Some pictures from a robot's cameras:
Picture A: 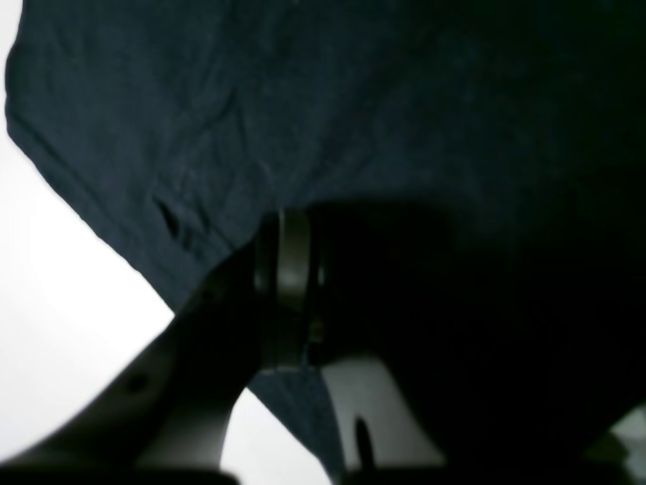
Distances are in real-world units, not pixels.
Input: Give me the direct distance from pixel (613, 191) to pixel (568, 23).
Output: About 4.2 cm.
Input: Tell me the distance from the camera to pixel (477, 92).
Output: About 10.5 cm.
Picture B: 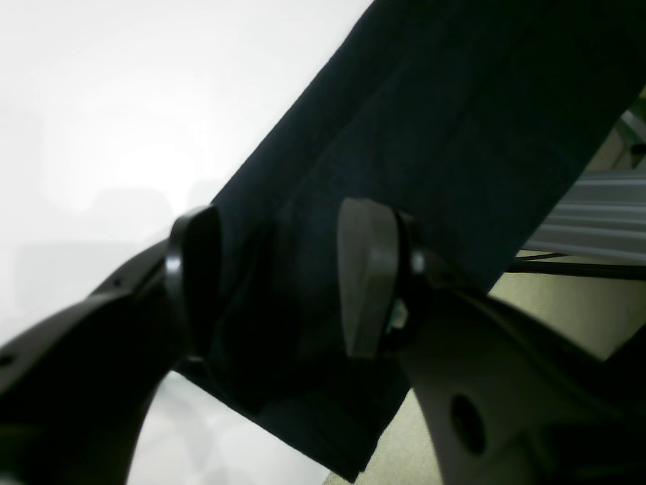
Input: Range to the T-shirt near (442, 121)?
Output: About 21.9 cm.
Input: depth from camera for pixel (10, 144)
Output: About 14.1 cm.
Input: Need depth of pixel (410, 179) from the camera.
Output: About 21.5 cm.
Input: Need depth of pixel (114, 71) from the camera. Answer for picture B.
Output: About 15.5 cm.
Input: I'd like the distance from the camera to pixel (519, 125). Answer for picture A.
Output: About 10.2 cm.
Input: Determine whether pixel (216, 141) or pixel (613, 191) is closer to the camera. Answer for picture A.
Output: Pixel (613, 191).
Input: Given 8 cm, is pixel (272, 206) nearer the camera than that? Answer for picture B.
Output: Nope.
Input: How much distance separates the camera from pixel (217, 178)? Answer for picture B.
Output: About 18.1 cm.
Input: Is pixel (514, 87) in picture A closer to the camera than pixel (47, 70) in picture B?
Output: Yep.
